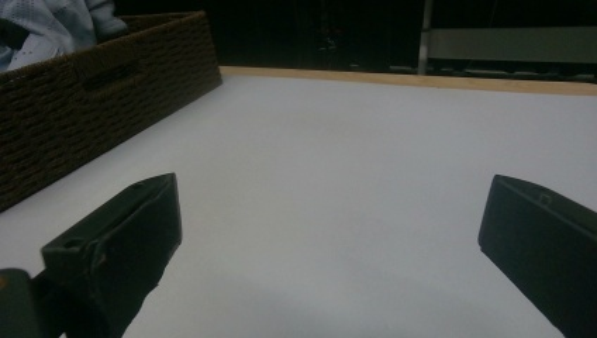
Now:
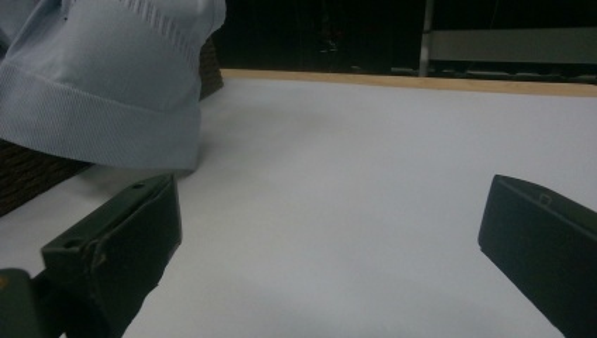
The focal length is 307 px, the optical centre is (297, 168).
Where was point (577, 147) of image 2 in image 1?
[577, 146]
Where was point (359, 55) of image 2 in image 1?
[358, 53]
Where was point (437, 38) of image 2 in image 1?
[436, 37]
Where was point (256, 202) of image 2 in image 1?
[256, 200]
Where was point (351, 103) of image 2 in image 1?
[350, 101]
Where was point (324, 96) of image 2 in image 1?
[323, 94]
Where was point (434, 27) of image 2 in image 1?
[433, 26]
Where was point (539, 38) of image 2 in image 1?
[538, 37]
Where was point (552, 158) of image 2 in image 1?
[552, 157]
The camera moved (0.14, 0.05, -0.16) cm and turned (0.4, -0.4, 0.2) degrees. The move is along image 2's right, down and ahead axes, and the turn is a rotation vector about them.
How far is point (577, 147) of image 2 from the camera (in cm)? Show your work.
In image 1: (577, 146)
Lens distortion: small
With the camera's turn undone = (577, 146) rotated by (-0.4, 0.4, -0.2) degrees = (581, 147)
Parallax in x = 581 − 577 = 4 px, too small to triangulate
Estimated depth ≈ 28.2 cm
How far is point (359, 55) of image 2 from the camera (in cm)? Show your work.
In image 1: (358, 53)
Lens distortion: small
With the camera's turn undone = (358, 53) rotated by (-0.4, 0.4, -0.2) degrees = (360, 55)
Parallax in x = 360 − 359 = 1 px, too small to triangulate
Estimated depth ≈ 196.0 cm
